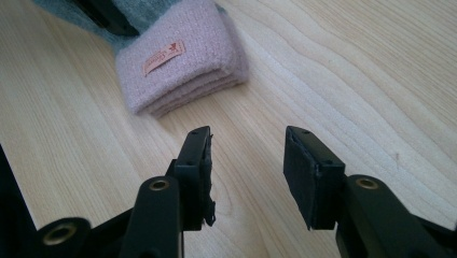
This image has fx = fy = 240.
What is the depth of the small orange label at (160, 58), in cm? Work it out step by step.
True size ~ 3.3 cm
Edges: (144, 68), (183, 44)
Size in the image = sqrt((183 - 144)**2 + (68 - 44)**2) = 46 px
Distance = focal length * true size / size in the image = 240 * 3.3 / 46 = 17.2 cm
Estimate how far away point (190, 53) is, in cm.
15.4
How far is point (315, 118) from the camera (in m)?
0.155
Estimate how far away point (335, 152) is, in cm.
14.7
